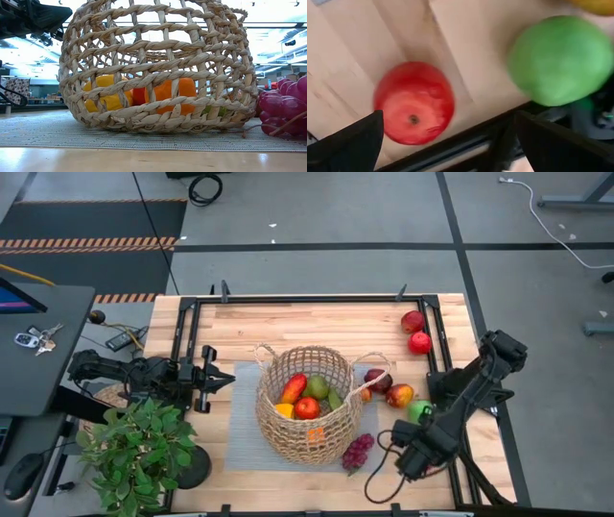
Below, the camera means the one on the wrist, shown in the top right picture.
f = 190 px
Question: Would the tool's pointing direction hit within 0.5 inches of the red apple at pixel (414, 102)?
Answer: No.

